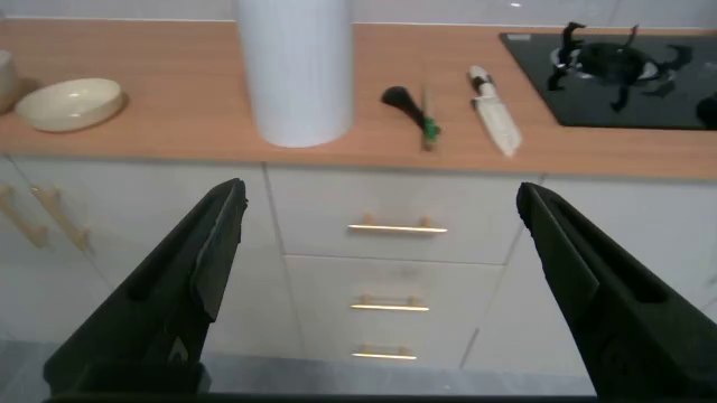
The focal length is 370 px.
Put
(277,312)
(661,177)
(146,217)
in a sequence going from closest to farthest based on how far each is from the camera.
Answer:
(661,177), (146,217), (277,312)

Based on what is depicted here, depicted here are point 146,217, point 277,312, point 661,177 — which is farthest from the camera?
point 277,312

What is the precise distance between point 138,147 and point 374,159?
0.332 metres

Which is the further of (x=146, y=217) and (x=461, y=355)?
(x=461, y=355)

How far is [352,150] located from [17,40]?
2.408 ft

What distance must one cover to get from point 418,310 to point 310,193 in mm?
364

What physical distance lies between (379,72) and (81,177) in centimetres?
50.8

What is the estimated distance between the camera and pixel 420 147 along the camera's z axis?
50.2 centimetres

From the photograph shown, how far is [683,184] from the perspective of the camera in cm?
48.4

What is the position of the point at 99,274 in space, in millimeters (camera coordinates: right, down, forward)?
(-564, 162, 798)

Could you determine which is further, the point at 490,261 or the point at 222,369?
the point at 222,369

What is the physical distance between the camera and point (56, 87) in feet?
1.881

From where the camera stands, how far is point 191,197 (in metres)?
0.585

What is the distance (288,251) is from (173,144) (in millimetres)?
267

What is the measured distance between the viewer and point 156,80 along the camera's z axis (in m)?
0.618

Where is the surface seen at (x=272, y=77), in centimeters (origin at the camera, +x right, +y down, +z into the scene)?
(-10.1, -14.7, 43.9)

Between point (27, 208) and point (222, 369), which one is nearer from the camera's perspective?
point (27, 208)

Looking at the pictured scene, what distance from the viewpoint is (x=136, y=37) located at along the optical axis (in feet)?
2.377

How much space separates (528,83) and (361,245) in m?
0.397

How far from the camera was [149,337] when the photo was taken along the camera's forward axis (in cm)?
6.6

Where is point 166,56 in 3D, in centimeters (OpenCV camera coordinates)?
(-34.6, -26.2, 66.3)

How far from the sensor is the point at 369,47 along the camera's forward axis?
2.298ft

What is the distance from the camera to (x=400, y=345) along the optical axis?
2.965 feet
